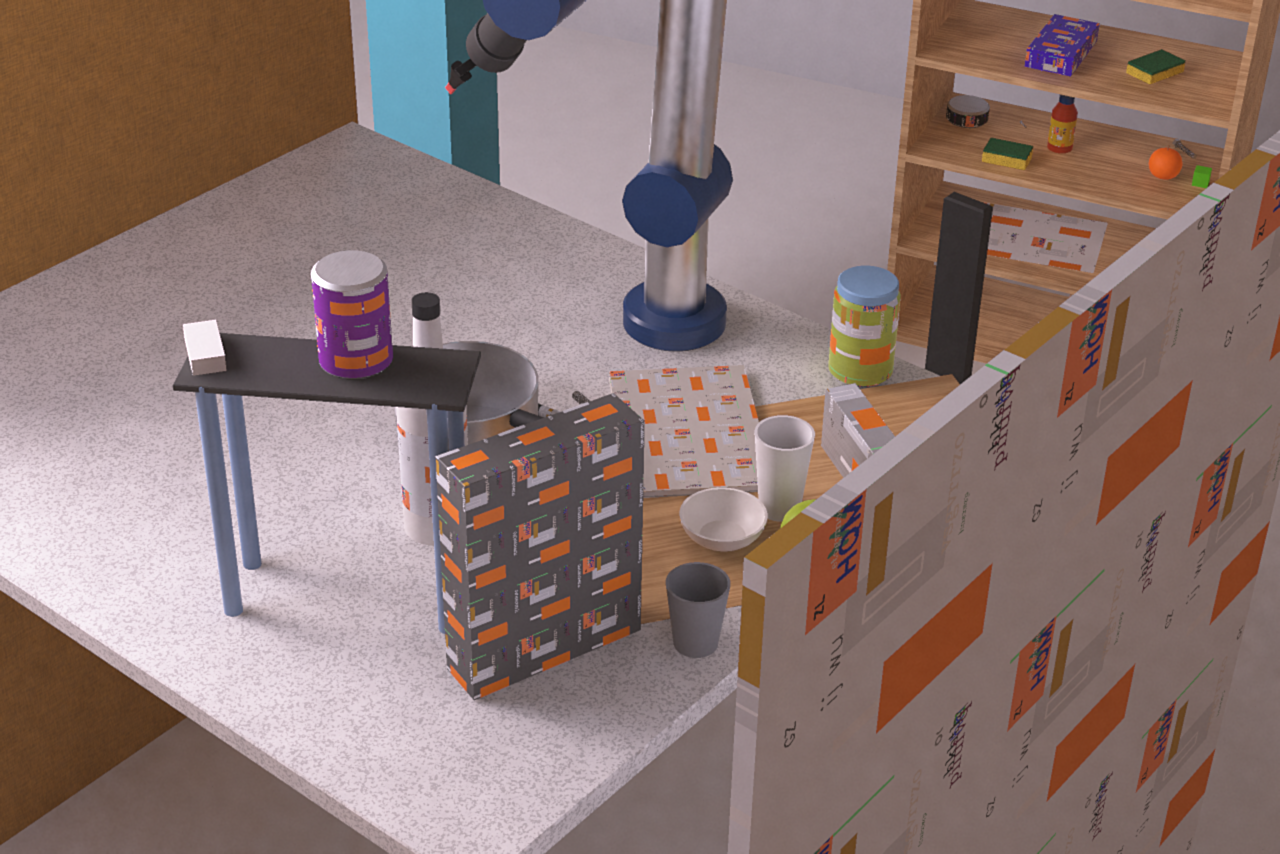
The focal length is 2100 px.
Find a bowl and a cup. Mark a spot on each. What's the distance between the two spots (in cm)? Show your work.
Bowl: at (723, 518), depth: about 238.8 cm
Cup: at (697, 607), depth: about 215.1 cm
Difference across the image: about 8.9 cm
Depth difference = 238.8 - 215.1 = 23.7 cm
Straight-line distance = sqrt(difference across the image^2 + depth difference^2) = sqrt(8.9^2 + 23.7^2) = 25.3 cm
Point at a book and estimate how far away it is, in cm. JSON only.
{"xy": [693, 427], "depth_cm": 252.4}
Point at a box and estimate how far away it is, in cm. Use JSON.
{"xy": [541, 543], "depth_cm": 208.2}
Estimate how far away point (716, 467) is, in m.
2.459
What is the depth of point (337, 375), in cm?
208.3
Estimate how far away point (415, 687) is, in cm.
216.1
